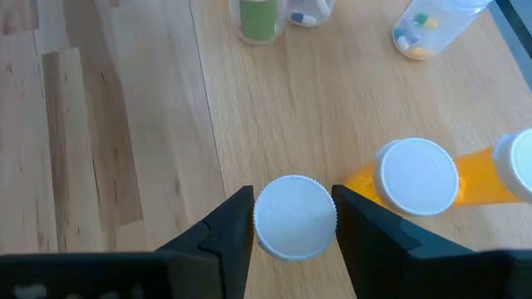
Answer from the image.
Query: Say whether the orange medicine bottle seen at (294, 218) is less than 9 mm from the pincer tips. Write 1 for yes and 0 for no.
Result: 0
